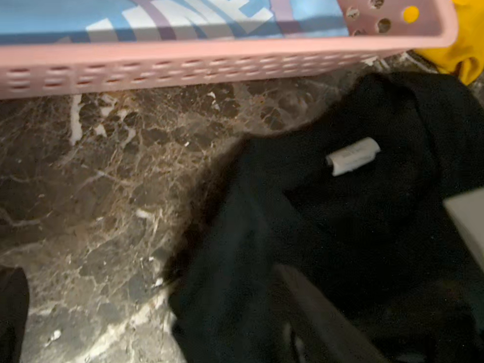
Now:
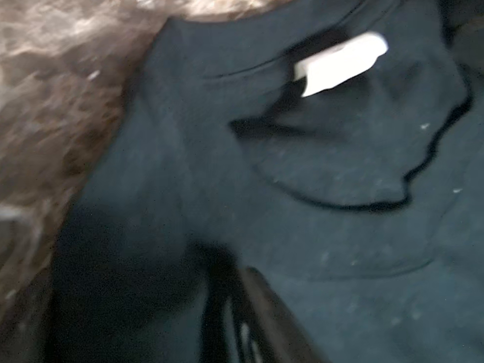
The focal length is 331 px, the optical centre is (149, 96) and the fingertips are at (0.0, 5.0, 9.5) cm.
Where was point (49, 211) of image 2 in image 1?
[162, 216]
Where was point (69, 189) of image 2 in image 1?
[171, 206]
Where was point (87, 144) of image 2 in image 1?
[181, 182]
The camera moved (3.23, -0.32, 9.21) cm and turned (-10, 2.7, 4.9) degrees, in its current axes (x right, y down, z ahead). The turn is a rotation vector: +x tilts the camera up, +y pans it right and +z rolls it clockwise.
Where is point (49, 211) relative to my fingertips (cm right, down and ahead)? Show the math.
Same point in image 1: (162, 216)
Lens distortion: small
With the camera's turn undone = (162, 216) rotated by (10, -2.7, -4.9) degrees = (153, 153)
Parallax in x = 153 - 49 = 104 px
Pixels from centre = 153 - 149 = 4 px
Depth = (focal length * move right - pixels from centre * move ahead) / parallax = (331 * 3.23 - 4 * 9.21) / 104 = (1069.13 - 36.84) / 104 = 1032.29 / 104 = 9.9 cm
Right of the camera ≈ -3.0 cm
Down from the camera ≈ 3.2 cm
From the fingertips = (right, down, depth) - fingertips = (-3.0, 3.2, 9.9) - (0.0, 5.0, 9.5) = (-3.0, -1.8, 0.4) cm
Between the fingers? maybe
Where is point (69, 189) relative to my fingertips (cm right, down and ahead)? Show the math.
Same point in image 1: (171, 206)
Lens distortion: small
With the camera's turn undone = (171, 206) rotated by (10, -2.7, -4.9) degrees = (161, 143)
Parallax in x = 161 - 69 = 92 px
Pixels from centre = 161 - 149 = 12 px
Depth = (focal length * move right - pixels from centre * move ahead) / parallax = (331 * 3.23 - 12 * 9.21) / 92 = (1069.13 - 110.52) / 92 = 958.61 / 92 = 10.4 cm
Right of the camera = (x - centre x) * depth / focal length = (69 - 149) * 10.4 / 331 = -2.5 cm
Down from the camera = (y - centre y) * depth / focal length = (189 - 96) * 10.4 / 331 = 2.9 cm
From the fingertips = (right, down, depth) - fingertips = (-2.5, 2.9, 10.4) - (0.0, 5.0, 9.5) = (-2.5, -2.1, 0.9) cm
Between the fingers? no
